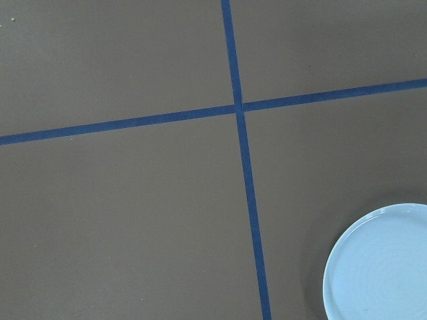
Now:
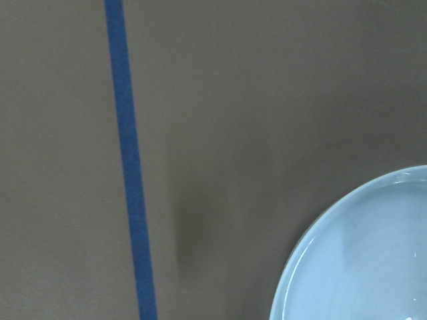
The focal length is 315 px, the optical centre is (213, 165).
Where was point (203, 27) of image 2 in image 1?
[286, 136]
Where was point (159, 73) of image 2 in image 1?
[265, 159]
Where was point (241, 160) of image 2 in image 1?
[306, 201]
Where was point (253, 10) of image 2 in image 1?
[311, 126]
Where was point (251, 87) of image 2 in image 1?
[311, 164]
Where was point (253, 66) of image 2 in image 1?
[311, 154]
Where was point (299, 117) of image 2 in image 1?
[336, 179]
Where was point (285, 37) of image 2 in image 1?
[328, 139]
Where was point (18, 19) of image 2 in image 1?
[198, 137]
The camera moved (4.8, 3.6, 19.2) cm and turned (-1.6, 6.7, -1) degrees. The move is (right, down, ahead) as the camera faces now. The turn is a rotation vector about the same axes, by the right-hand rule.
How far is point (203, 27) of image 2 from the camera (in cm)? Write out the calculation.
In image 1: (286, 136)
Lens distortion: small
Without the rotation = (286, 136) rotated by (1.6, -6.7, 1) degrees = (249, 129)
Disparity in y = 129 - 27 = 102 px
Pixels from centre = 129 - 165 = -36 px
Depth = (focal length * move down - pixels from centre * move ahead) / disparity = (315 * 3.6 - (-36) * 19.2) / 102 = (1134 - (-691.2)) / 102 = 1825.2 / 102 = 17.9 cm
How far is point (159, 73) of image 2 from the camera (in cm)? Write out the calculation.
In image 1: (265, 159)
Lens distortion: small
Without the rotation = (265, 159) rotated by (1.6, -6.7, 1) degrees = (228, 151)
Disparity in y = 151 - 73 = 78 px
Pixels from centre = 151 - 165 = -14 px
Depth = (focal length * move down - pixels from centre * move ahead) / disparity = (315 * 3.6 - (-14) * 19.2) / 78 = (1134 - (-268.8)) / 78 = 1402.8 / 78 = 18.0 cm
